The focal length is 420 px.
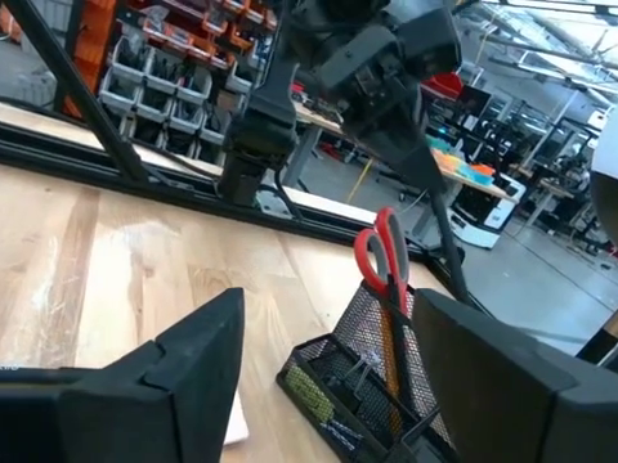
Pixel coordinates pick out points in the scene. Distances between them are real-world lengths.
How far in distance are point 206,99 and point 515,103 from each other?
3.841 metres

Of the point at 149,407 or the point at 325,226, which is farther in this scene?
the point at 325,226

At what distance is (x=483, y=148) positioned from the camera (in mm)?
4268

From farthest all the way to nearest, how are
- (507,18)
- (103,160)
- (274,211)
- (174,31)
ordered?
1. (507,18)
2. (174,31)
3. (274,211)
4. (103,160)

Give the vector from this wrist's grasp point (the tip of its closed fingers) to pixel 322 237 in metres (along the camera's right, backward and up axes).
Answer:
(0.015, -0.532, 0.010)

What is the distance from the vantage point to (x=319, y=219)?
67.4 centimetres

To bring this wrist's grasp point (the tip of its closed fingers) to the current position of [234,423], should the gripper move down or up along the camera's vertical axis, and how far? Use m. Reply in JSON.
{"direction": "down", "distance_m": 0.117}

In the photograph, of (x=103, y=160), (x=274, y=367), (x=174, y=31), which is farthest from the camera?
(x=174, y=31)

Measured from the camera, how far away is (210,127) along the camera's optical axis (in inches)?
81.82

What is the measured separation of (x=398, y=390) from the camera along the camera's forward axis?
0.338 meters

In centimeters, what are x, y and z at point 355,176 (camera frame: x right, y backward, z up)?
(48.5, -440.7, 57.5)

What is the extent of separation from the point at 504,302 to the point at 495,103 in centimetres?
252.1

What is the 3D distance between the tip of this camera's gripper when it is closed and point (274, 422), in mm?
238

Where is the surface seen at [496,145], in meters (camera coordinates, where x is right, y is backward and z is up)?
(1.879, -4.279, 0.863)

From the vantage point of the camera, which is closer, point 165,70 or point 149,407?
point 149,407

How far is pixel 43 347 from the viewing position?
0.896ft

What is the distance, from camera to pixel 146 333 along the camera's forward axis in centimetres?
32.6

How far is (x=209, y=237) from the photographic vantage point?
1.649 ft

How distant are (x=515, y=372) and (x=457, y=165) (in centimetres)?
285.6

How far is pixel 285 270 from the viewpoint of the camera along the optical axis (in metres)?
0.513

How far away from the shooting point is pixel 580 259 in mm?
5081

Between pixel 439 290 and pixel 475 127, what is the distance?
4.026 metres

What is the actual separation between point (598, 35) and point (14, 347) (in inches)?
216.20

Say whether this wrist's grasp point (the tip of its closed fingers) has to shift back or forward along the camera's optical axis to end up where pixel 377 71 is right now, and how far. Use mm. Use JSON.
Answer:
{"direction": "forward", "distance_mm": 198}

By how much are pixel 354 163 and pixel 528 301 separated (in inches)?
91.45

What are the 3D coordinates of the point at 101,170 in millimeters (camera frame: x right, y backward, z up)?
(-250, -486, 74)

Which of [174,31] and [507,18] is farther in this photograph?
[507,18]
